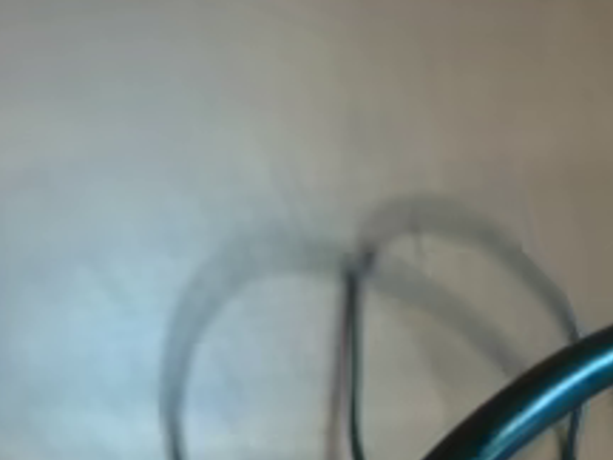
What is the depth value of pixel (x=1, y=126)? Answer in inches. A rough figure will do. 15 in
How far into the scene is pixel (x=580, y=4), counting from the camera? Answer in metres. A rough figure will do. 0.52 m
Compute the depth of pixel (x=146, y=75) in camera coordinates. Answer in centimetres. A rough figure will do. 42 cm
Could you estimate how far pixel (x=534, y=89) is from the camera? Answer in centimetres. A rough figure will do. 49 cm
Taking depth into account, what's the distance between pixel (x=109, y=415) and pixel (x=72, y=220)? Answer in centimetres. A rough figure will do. 8 cm
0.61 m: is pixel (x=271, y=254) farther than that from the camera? no
